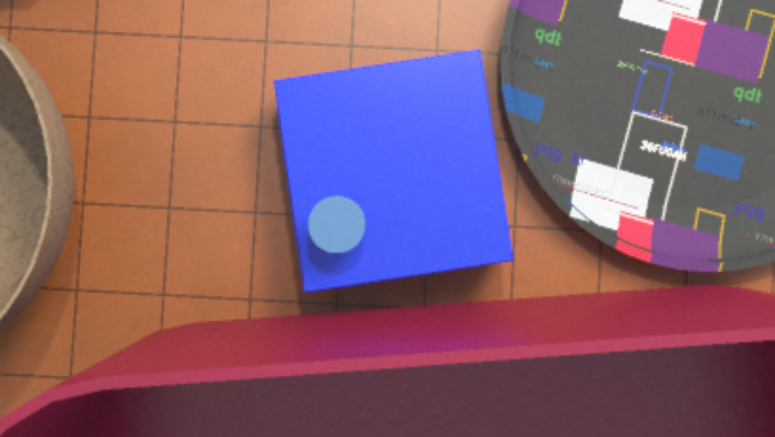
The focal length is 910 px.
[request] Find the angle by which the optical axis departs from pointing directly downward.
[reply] Approx. 1°.
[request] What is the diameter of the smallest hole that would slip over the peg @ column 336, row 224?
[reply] Approx. 1.8 cm.
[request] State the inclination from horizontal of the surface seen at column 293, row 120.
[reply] Approx. 0°.
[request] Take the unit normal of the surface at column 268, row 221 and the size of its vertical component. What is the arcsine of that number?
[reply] Approx. 90°.
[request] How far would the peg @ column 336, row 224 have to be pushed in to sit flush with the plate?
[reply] Approx. 1.5 cm.
